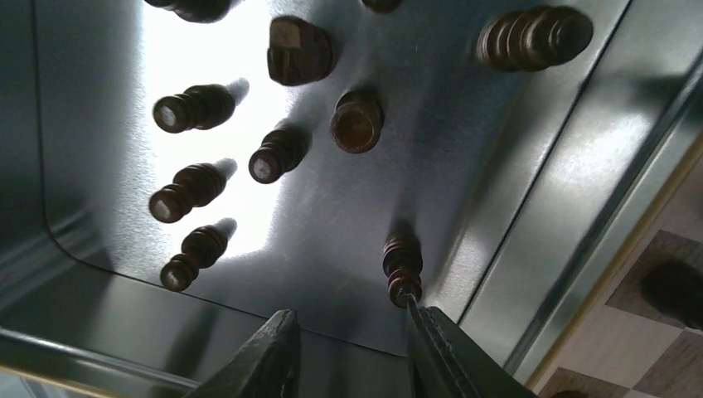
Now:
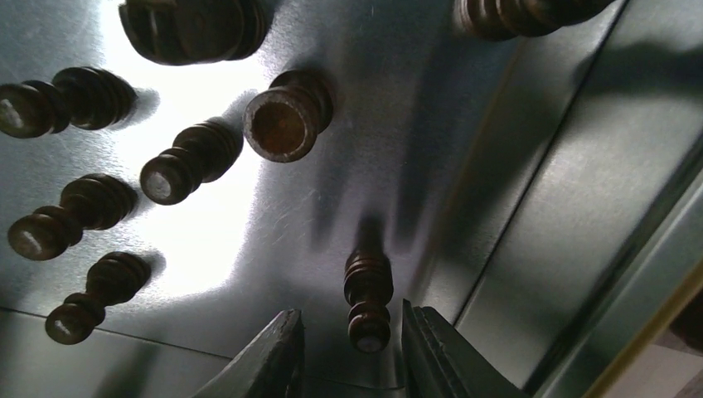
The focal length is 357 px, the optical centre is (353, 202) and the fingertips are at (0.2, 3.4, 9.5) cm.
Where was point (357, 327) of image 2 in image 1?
[396, 287]
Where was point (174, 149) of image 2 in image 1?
[270, 144]
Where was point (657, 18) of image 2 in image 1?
[629, 56]
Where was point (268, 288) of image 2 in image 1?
[319, 261]
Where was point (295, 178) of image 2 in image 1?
[349, 172]
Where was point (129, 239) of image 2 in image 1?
[214, 216]
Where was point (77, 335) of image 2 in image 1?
[181, 285]
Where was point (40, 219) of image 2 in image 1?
[169, 192]
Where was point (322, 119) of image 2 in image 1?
[380, 125]
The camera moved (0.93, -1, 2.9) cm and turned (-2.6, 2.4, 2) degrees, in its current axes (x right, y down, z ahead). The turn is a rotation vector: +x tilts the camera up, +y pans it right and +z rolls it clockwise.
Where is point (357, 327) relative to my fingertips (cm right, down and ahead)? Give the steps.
Same point in image 1: (396, 287)
Lens distortion: small
Without the rotation = (396, 287) rotated by (2.6, -2.4, -2) degrees = (383, 268)
Shift in y = 268 - 327 = -59 px
Pixels from centre = 268 - 202 = 66 px
Depth = (focal length * move down - pixels from centre * move ahead) / shift = (357 * (-1) - 66 * 2.9) / (-59) = (-357 - 191.4) / (-59) = -548.4 / (-59) = 9.3 cm
Right of the camera = (x - centre x) * depth / focal length = (357 - 353) * 9.3 / 357 = 0.1 cm
Down from the camera = (y - centre y) * depth / focal length = (327 - 202) * 9.3 / 357 = 3.3 cm
Offset = (right, down, depth) - fingertips = (0.1, 3.3, 9.3) - (0.2, 3.4, 9.5) = (-0.1, -0.1, -0.2) cm
Would the fingertips close on that exact spot? yes
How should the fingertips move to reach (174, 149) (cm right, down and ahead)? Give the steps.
Same point in image 1: (270, 144)
Lens distortion: small
Without the rotation = (270, 144) rotated by (2.6, -2.4, -2) degrees = (251, 130)
Shift in x = 251 - 174 = 77 px
Pixels from centre = 251 - 353 = -102 px
Depth = (focal length * move right - pixels from centre * move ahead) / shift = (357 * 0.93 - (-102) * 2.9) / 77 = (332.01 - (-295.8)) / 77 = 627.81 / 77 = 8.2 cm
Right of the camera = (x - centre x) * depth / focal length = (174 - 353) * 8.2 / 357 = -4.1 cm
Down from the camera = (y - centre y) * depth / focal length = (149 - 202) * 8.2 / 357 = -1.2 cm
Offset = (right, down, depth) - fingertips = (-4.1, -1.2, 8.2) - (0.2, 3.4, 9.5) = (-4.3, -4.6, -1.3) cm
Would the fingertips close on that exact spot? no
